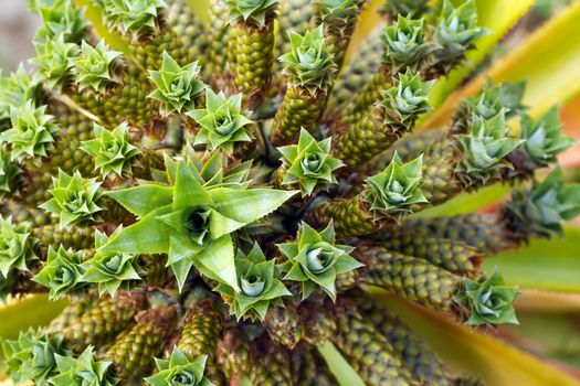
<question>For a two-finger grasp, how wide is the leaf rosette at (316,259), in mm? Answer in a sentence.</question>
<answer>Side to side, the width of the leaf rosette at (316,259) is about 49 mm.</answer>
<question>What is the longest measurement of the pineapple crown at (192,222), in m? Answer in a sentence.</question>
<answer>The true length of the pineapple crown at (192,222), not its pixel size, is 0.122 m.</answer>
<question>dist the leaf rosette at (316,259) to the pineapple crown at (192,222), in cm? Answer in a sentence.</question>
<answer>The direct distance between the leaf rosette at (316,259) and the pineapple crown at (192,222) works out to 8.8 cm.</answer>
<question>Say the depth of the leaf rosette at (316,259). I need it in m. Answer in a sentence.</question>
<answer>Seen from the camera, the leaf rosette at (316,259) lies at a depth of 0.659 m.</answer>
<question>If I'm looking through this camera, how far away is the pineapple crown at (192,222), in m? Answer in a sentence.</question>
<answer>Measured from the camera, the pineapple crown at (192,222) is 0.628 m away.</answer>
